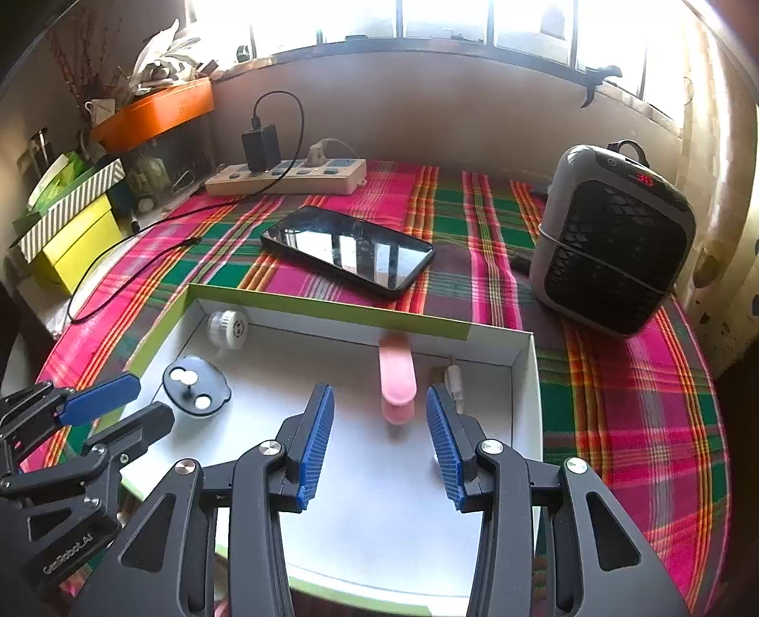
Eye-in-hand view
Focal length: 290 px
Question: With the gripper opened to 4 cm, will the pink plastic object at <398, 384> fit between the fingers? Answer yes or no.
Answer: yes

